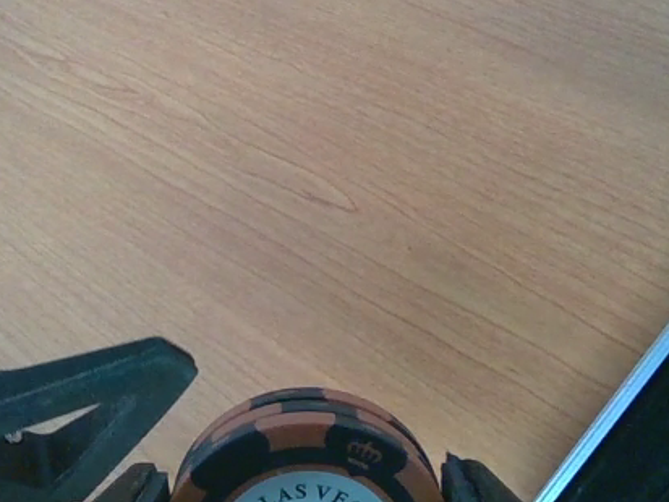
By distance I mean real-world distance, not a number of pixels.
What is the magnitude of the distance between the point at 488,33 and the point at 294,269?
0.149m

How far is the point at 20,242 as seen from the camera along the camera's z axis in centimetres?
38.8

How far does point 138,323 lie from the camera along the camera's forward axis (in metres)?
0.348

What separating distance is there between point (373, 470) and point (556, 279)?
0.715 ft

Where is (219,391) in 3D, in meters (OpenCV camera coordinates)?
(-0.060, 0.073, 0.324)

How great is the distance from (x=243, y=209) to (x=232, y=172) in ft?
0.075

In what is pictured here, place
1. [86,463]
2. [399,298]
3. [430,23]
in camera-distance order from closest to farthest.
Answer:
1. [86,463]
2. [399,298]
3. [430,23]

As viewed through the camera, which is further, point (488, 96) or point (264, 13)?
point (264, 13)

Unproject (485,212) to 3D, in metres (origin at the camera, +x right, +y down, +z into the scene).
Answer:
(0.069, -0.017, 0.296)

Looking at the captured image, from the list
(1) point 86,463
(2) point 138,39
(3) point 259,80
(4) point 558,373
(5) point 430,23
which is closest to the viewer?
(1) point 86,463

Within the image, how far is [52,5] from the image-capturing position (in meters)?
0.416

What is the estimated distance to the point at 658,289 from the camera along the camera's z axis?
267 mm

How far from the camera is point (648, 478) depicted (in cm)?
24.3

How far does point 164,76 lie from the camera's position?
374 millimetres

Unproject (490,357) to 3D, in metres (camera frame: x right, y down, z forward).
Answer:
(0.068, 0.047, 0.284)

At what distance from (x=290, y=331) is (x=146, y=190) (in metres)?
0.124

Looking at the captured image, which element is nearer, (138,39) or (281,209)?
(281,209)

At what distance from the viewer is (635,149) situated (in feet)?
0.918

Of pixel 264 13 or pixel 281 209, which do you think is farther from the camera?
pixel 264 13

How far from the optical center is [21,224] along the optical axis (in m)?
0.390

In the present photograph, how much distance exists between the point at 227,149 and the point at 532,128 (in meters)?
0.158

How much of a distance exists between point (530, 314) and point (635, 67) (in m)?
0.118

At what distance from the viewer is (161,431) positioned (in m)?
0.331
